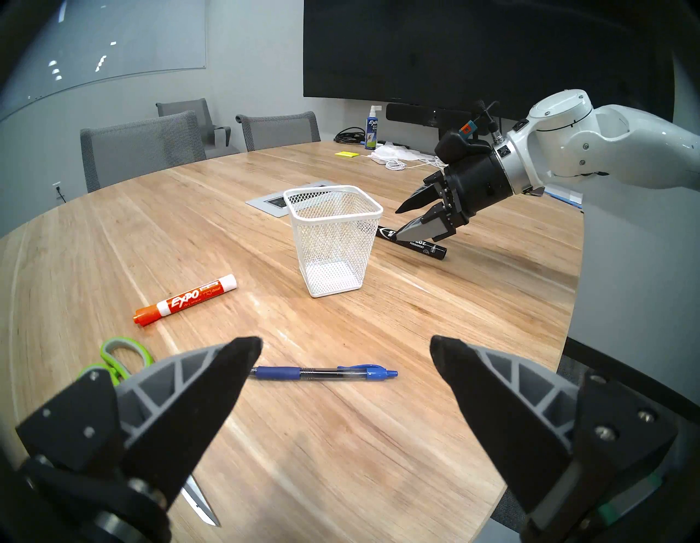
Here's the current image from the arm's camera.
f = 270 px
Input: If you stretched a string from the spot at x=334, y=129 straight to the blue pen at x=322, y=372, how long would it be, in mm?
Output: I get 1583 millimetres.
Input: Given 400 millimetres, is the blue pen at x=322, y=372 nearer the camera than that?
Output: yes
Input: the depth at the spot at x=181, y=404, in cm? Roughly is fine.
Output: Around 6 centimetres.
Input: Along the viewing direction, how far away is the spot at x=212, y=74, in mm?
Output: The camera is 2006 millimetres from the spot at x=212, y=74.
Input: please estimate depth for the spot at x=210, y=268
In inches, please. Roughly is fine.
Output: 14 inches or so.
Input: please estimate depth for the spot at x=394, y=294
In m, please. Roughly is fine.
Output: Close to 0.34 metres.
